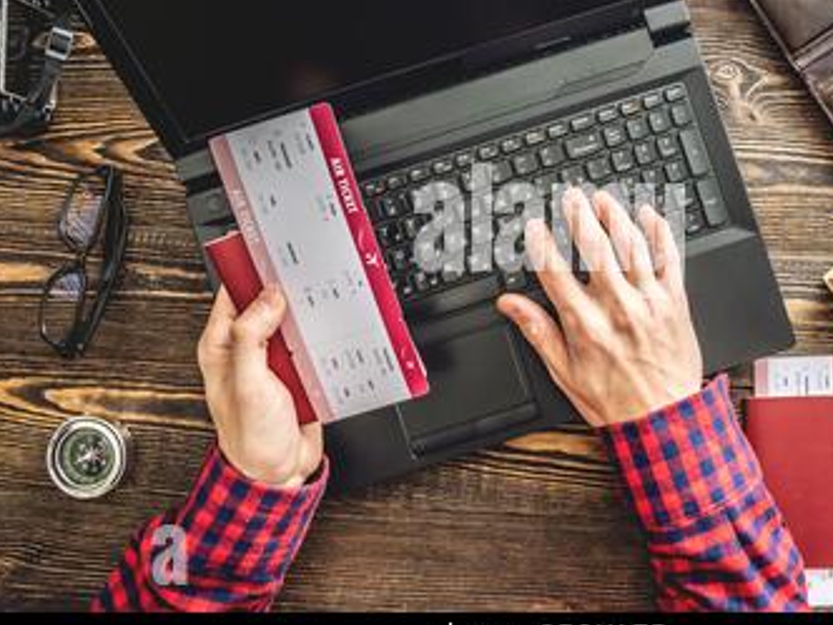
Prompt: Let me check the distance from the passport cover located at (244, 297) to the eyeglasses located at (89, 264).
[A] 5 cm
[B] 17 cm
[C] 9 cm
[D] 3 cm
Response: B

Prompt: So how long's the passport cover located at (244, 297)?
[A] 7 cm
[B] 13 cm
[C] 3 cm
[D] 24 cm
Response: B

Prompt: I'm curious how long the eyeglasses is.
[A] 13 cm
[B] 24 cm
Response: A

